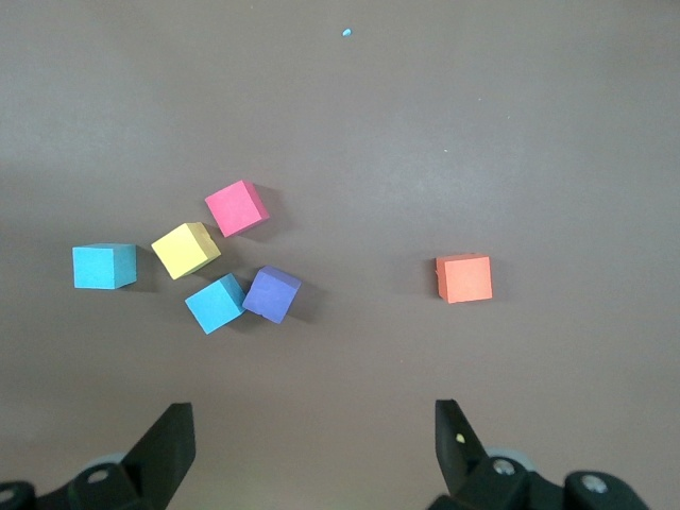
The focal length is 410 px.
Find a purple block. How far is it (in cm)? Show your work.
Location: (272, 292)
Edges: (253, 284), (290, 303)
Size in the image = √((290 − 253)² + (303 − 284)²) = 42 px
Real size ≈ 5.8 cm
Depth = focal length × real size / size in the image = 410 × 5.8 / 42 = 56.6 cm
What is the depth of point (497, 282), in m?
0.62
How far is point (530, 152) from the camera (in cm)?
59.8
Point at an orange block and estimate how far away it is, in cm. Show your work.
Location: (463, 275)
Edges: (438, 281), (490, 275)
Size in the image = √((490 − 438)² + (281 − 275)²) = 52 px
Real size ≈ 7.0 cm
Depth = focal length × real size / size in the image = 410 × 7.0 / 52 = 55.2 cm
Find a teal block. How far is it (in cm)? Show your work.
Location: (102, 266)
Edges: (104, 243), (104, 288)
Size in the image = 288 − 243 = 45 px
Real size ≈ 6.4 cm
Depth = focal length × real size / size in the image = 410 × 6.4 / 45 = 58.3 cm
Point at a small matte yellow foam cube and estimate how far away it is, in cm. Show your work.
Location: (187, 249)
Edges: (162, 264), (208, 235)
Size in the image = √((208 − 162)² + (264 − 235)²) = 54 px
Real size ≈ 7.5 cm
Depth = focal length × real size / size in the image = 410 × 7.5 / 54 = 56.9 cm
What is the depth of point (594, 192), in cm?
60.1
